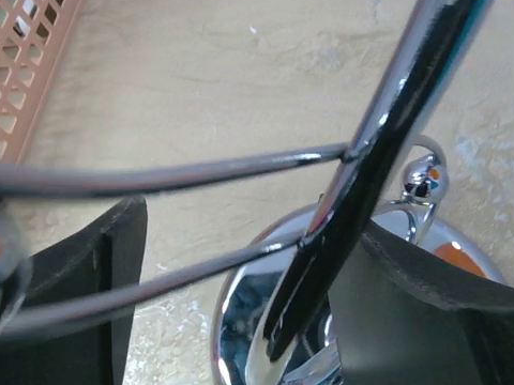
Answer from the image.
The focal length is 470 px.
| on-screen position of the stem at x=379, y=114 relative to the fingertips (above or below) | above |
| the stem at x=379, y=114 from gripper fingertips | 0.08 meters |
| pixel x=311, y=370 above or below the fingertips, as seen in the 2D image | below |
